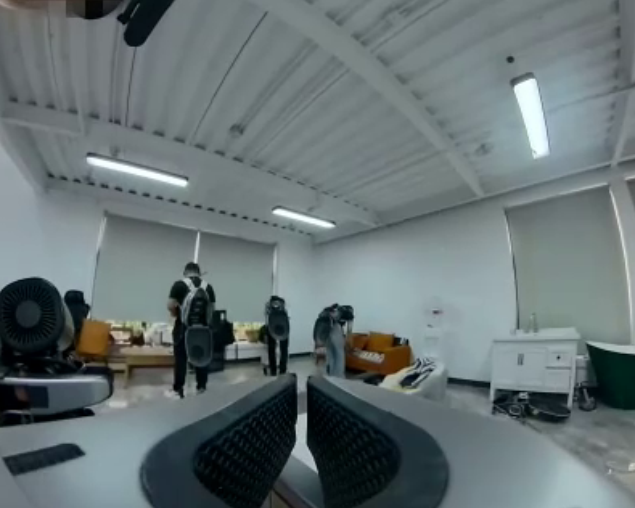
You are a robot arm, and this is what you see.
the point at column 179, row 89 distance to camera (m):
1.587
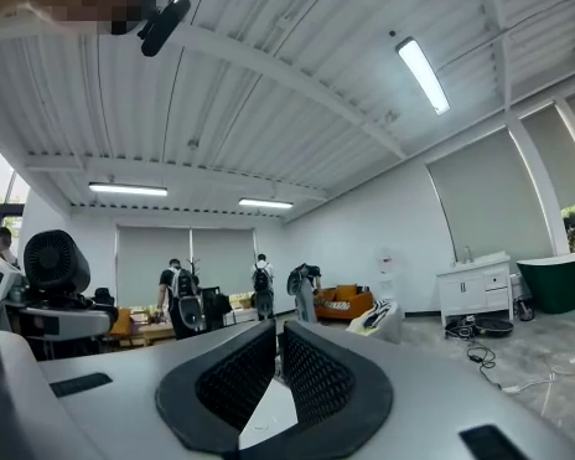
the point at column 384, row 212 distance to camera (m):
3.257
